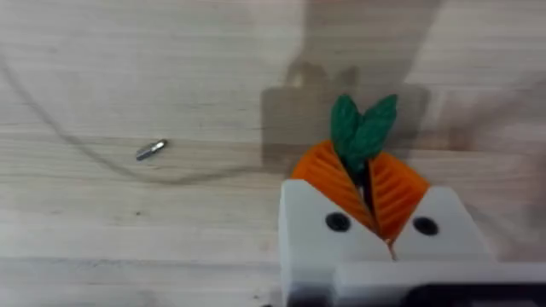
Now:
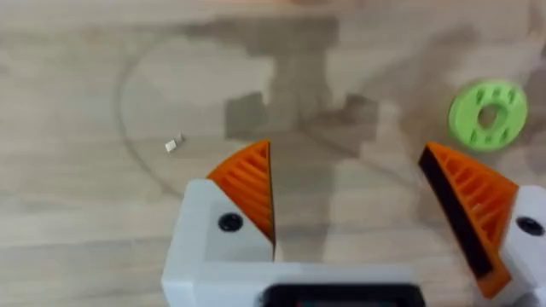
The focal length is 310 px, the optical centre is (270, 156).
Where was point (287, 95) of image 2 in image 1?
[376, 77]
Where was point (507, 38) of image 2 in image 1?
out of view
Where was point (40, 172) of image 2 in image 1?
out of view
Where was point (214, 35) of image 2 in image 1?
out of view
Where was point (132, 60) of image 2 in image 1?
out of view
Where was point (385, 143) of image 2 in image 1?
[518, 176]
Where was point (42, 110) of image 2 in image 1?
out of view
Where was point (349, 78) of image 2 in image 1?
[512, 59]
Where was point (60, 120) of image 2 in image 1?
out of view
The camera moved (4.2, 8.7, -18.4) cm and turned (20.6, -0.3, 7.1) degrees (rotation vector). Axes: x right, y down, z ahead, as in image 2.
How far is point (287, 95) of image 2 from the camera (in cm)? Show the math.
In image 1: (376, 77)
Lens distortion: small
With the camera's turn undone = (376, 77) rotated by (-20.6, 0.3, -7.1) degrees = (371, 178)
Disparity in x = 371 - 287 = 84 px
Pixels from centre = 371 - 270 = 101 px
Depth = (focal length × move right - pixels from centre × move ahead) / disparity = (310 × 4.2 - 101 × (-18.4)) / 84 = (1302 - (-1858.4)) / 84 = 3160.4 / 84 = 37.6 cm
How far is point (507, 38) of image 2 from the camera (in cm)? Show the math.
In image 1: out of view, so can't triangulate
Estimated depth ≈ 36.4 cm
